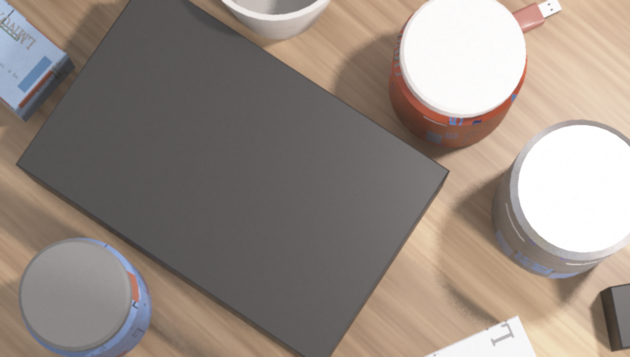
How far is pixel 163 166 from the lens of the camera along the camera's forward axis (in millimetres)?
946

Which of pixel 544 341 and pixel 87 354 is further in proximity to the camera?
pixel 544 341

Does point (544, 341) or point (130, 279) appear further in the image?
point (544, 341)

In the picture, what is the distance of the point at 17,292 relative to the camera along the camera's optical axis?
100.1 cm

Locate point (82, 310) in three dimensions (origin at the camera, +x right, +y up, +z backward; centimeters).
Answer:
(-12.1, -6.8, -90.1)

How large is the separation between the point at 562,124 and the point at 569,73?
0.396 feet

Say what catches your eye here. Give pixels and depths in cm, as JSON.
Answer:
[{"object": "plug", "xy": [536, 14], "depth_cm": 101.4}]

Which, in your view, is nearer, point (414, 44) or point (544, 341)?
point (414, 44)

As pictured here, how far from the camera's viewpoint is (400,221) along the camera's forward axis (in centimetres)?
94.1

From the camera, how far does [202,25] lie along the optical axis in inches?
37.68

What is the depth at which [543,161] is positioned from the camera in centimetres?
90.0

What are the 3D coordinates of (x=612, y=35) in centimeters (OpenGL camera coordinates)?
(17.5, 8.4, -102.3)

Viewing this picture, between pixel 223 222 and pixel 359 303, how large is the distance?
0.085m

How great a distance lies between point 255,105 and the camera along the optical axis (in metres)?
0.950

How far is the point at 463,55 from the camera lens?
922mm

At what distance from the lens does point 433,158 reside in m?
1.012

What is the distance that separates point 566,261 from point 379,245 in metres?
0.102

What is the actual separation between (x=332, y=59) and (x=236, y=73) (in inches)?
3.44
